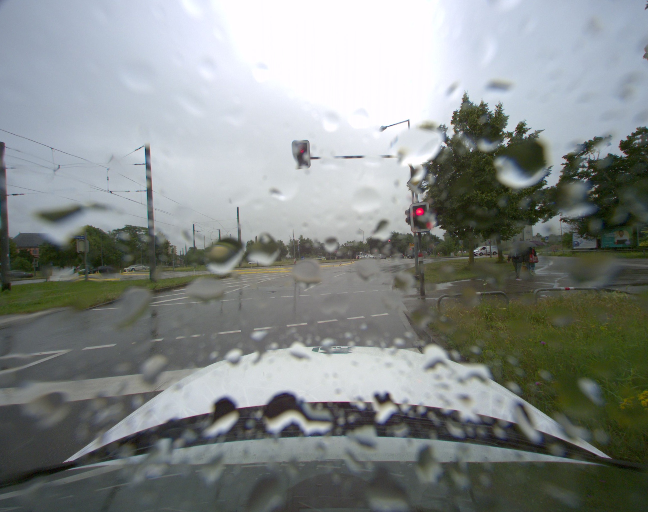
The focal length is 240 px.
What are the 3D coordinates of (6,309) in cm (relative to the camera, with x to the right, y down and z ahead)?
(-1066, 180, 803)

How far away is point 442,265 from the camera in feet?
74.9

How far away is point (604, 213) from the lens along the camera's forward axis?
3376 centimetres

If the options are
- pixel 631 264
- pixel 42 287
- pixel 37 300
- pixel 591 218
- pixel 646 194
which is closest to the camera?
pixel 37 300

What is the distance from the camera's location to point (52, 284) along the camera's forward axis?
17.9m

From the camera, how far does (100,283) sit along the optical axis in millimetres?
17822

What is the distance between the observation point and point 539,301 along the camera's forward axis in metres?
5.13

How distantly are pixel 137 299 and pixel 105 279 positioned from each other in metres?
17.9

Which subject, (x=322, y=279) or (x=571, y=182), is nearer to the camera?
(x=322, y=279)

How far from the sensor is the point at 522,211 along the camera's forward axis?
2040 centimetres

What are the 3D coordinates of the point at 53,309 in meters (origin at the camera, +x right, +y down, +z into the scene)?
(-8.58, 1.68, 7.55)

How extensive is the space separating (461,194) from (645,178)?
120 feet

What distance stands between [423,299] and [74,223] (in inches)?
2999

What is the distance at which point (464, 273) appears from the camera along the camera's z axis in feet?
49.5

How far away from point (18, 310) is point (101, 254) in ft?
258

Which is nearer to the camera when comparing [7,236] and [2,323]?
[2,323]

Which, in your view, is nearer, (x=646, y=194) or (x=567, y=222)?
(x=646, y=194)

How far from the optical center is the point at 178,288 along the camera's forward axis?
39.2 feet

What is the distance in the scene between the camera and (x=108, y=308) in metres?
8.13

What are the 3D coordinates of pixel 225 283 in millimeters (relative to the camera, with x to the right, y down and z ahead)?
(-5839, 1632, 13697)

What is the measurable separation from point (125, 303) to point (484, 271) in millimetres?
18538

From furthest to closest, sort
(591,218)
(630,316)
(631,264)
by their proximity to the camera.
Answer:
(591,218)
(631,264)
(630,316)

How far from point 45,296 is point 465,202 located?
22.7 metres
